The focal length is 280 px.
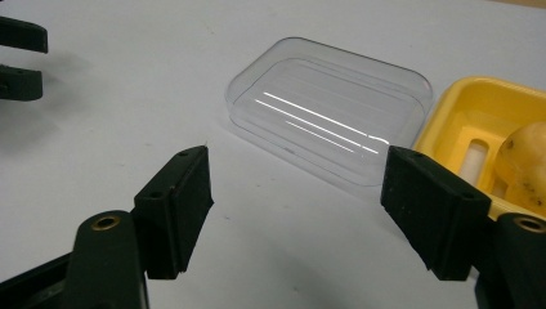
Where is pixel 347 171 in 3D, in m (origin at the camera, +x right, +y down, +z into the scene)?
(0.046, 0.011, 0.175)

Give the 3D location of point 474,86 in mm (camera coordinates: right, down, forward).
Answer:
(120, -40, 165)

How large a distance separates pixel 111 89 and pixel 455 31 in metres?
0.319

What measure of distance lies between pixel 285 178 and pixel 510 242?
4.93 inches

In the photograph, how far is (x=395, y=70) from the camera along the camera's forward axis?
23.2 centimetres

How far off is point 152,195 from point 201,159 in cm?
2.3

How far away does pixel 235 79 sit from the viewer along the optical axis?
241 millimetres

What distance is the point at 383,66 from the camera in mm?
236

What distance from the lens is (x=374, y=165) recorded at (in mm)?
176

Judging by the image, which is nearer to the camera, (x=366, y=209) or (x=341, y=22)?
(x=366, y=209)

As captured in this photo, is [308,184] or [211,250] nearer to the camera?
[211,250]

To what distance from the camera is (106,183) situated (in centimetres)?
18.5

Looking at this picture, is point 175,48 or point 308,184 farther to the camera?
point 175,48

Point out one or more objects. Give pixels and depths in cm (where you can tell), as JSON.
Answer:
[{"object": "potato", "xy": [528, 165], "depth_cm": 12.4}, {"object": "clear lid", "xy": [329, 116]}]

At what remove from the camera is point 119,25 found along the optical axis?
1.045ft

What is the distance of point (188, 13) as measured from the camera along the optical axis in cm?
32.3

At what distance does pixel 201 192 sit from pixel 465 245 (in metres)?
0.074

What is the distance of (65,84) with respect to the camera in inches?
10.11
